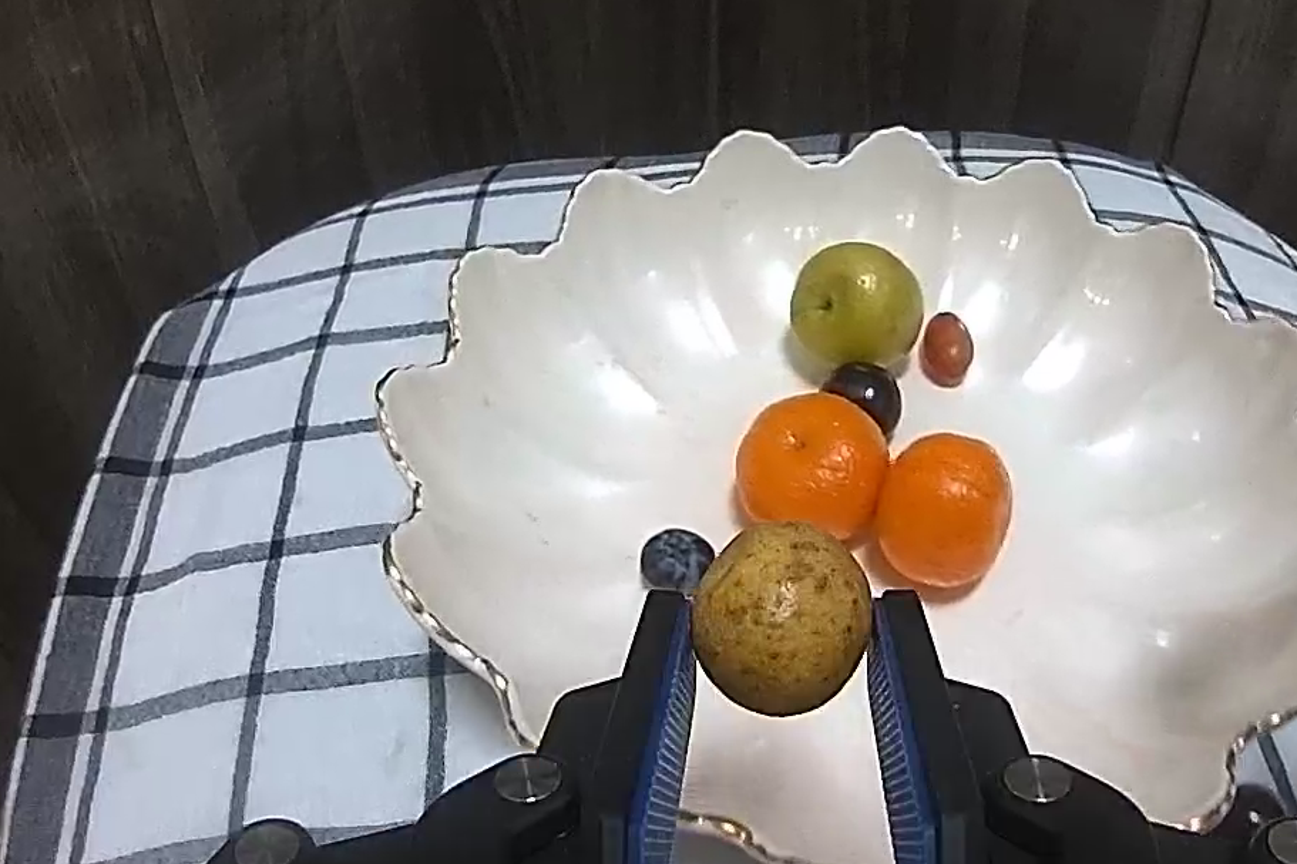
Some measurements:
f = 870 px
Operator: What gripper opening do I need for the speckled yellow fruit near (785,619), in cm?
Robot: About 2.4 cm
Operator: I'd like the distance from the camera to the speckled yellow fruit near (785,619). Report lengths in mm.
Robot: About 109 mm
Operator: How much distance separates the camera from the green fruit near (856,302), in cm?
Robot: About 29.9 cm
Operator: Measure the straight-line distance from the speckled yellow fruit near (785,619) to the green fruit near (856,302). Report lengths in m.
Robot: About 0.200 m
